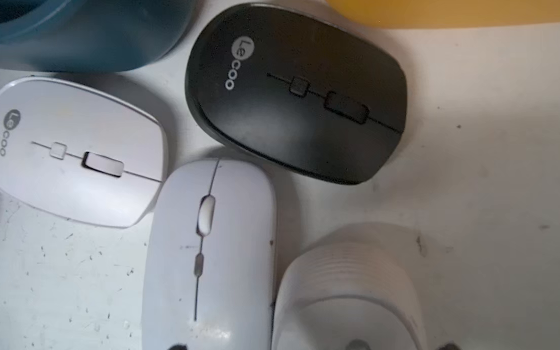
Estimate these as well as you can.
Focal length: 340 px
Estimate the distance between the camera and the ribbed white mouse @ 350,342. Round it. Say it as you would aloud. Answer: twelve centimetres
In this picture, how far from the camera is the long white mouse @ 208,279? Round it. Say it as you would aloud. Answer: fourteen centimetres
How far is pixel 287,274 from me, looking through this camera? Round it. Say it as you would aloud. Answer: fourteen centimetres
